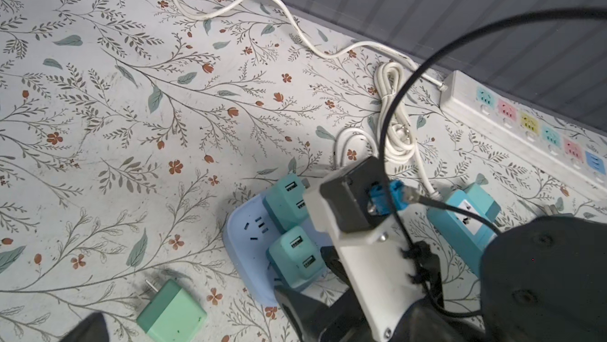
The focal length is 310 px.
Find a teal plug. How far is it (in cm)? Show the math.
Location: (293, 253)
Opposite edges: (278, 273), (315, 243)
Apparent size = sqrt((315 - 278)^2 + (273 - 243)^2) = 48 px
Real size: about 4.0 cm
Depth = focal length * real size / apparent size = 310 * 4.0 / 48 = 25.8 cm
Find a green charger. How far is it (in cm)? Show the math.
Location: (172, 318)
Opposite edges: (151, 300), (193, 336)
Apparent size = sqrt((193 - 151)^2 + (336 - 300)^2) = 55 px
Real size: about 4.6 cm
Depth = focal length * real size / apparent size = 310 * 4.6 / 55 = 25.9 cm
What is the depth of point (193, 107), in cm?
39.2
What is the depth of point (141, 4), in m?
0.452
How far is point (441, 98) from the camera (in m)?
0.528
